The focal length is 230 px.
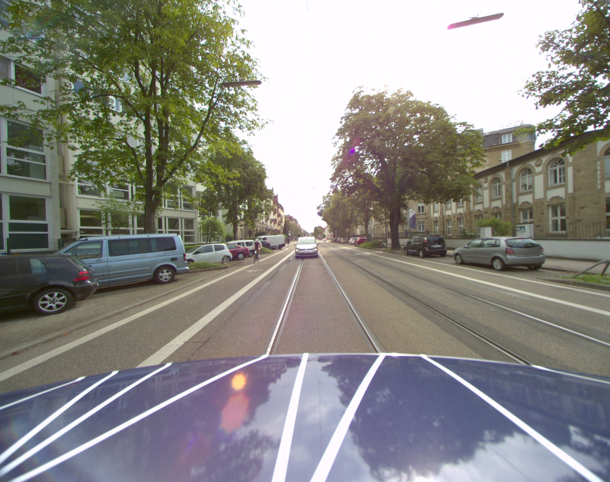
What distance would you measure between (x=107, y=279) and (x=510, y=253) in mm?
15045

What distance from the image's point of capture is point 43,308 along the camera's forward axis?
207 inches

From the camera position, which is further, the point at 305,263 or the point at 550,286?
the point at 305,263

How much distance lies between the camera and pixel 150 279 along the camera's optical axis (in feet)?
27.9

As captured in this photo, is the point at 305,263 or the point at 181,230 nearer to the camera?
the point at 305,263

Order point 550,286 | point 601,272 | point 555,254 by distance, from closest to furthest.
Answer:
1. point 550,286
2. point 601,272
3. point 555,254

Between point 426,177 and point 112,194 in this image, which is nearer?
point 112,194

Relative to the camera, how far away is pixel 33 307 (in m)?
5.17

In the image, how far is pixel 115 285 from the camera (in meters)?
7.83

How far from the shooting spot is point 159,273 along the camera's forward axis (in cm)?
869

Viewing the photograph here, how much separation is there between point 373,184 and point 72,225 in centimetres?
2724

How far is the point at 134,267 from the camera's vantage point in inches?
322

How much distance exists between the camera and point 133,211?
16322 millimetres

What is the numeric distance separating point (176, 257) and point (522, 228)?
18646 millimetres

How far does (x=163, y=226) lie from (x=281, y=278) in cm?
1934

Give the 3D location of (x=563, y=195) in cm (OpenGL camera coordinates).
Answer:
(1928, 337, -1687)

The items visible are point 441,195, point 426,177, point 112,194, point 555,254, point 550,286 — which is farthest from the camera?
point 426,177

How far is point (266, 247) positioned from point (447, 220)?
81.7 feet

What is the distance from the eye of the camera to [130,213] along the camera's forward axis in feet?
54.0

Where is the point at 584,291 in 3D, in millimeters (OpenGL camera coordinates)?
(7988, -1454, -6460)

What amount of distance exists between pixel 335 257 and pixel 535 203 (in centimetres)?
1742

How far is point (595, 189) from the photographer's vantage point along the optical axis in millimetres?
15126

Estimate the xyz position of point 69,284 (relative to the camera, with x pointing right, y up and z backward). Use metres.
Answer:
(-5.70, -1.06, -5.56)
